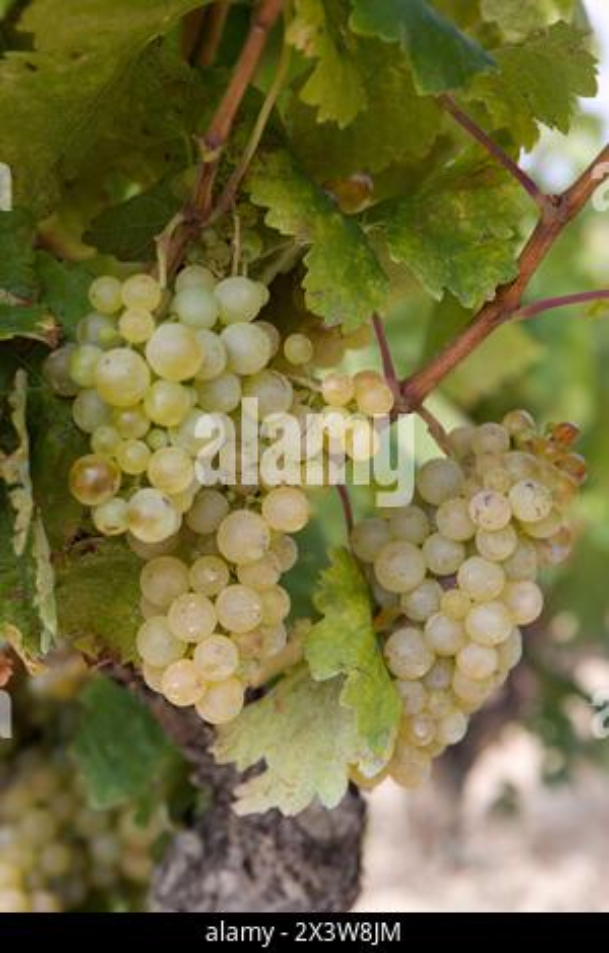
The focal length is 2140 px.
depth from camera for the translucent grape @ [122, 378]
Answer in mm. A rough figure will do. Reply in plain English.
Looks like 601 millimeters.

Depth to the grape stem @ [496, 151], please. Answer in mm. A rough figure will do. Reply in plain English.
About 663 millimeters.

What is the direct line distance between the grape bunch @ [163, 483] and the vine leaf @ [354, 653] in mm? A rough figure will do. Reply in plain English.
Looks like 92 millimeters.

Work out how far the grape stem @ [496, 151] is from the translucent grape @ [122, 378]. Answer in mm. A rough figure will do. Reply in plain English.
They're about 146 millimeters apart.

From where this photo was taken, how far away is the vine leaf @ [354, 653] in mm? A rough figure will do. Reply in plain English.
657 millimeters, roughly.

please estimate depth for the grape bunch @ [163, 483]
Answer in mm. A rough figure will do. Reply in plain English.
I'd say 605 millimeters.

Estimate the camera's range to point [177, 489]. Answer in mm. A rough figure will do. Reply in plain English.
Depth: 607 millimeters.

